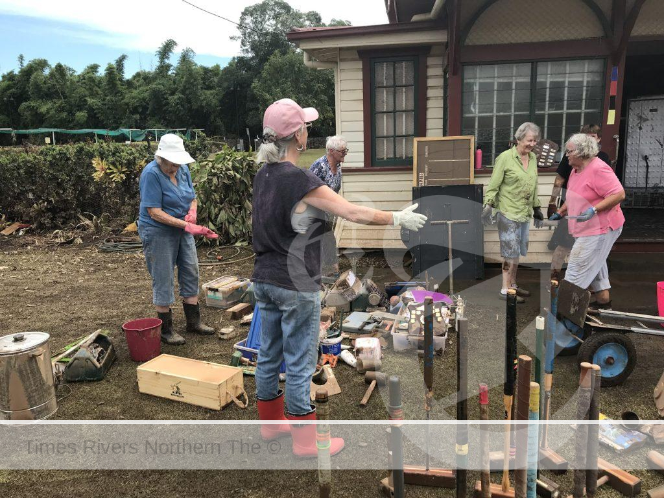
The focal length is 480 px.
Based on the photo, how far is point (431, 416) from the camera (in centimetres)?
350

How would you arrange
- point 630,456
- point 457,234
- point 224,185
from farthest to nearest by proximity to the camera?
point 224,185 > point 457,234 > point 630,456

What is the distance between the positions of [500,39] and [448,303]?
4236 mm

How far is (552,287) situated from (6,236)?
453 inches

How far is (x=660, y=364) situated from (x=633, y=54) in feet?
25.0

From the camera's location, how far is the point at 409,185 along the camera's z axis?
7.85 metres

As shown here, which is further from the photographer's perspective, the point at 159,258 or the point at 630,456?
the point at 159,258

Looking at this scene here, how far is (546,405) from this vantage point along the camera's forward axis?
2752 millimetres

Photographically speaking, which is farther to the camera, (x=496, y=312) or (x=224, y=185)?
(x=224, y=185)

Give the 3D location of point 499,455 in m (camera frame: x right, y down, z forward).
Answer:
(1.03, 1.27, 2.93)

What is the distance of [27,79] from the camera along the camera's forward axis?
56.2 meters

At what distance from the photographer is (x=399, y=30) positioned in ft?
23.6

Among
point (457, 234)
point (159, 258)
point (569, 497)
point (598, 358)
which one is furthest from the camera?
point (457, 234)

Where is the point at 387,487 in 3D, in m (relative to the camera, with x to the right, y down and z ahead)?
(0.32, 1.37, 2.73)

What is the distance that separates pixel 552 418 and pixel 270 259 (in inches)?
91.4

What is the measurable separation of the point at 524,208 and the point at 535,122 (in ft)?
7.19

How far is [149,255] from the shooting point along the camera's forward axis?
458cm

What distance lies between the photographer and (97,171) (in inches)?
424

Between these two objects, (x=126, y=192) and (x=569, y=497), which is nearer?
(x=569, y=497)

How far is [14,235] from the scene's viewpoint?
10.7 metres

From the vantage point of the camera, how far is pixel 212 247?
930 centimetres

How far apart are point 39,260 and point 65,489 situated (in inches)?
285

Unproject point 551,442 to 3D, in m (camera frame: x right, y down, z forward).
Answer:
(1.43, 1.26, 3.12)
